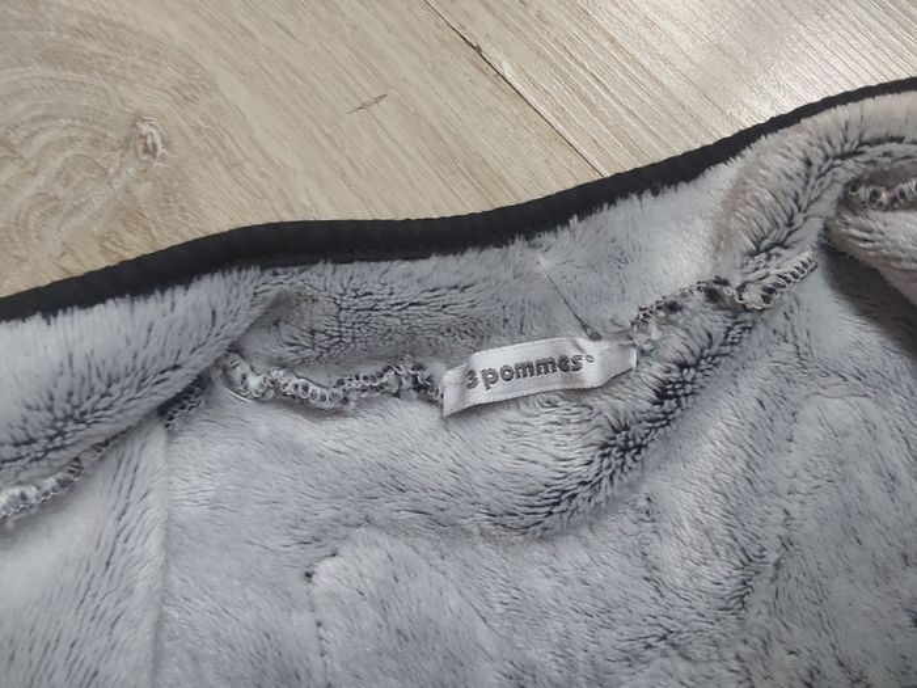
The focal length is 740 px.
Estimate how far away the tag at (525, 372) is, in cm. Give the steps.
Edges: (438, 388), (637, 350)
Actual size: about 6.2 cm
Size in the image = sqrt((637 - 438)^2 + (388 - 350)^2) = 203 px
Depth = focal length * actual size / size in the image = 740 * 6.2 / 203 = 22.6 cm
